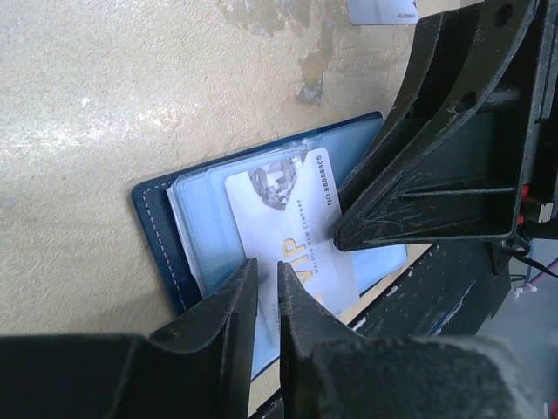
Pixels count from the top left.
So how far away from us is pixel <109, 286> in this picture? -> Depth: 4.8 inches.
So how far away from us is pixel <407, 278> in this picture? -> Depth: 9.9 inches.
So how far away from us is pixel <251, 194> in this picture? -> Depth: 5.8 inches.
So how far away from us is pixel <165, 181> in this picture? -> Depth: 5.2 inches.
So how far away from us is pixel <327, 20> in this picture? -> Depth: 7.6 inches.
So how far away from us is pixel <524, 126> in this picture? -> Depth: 5.3 inches.
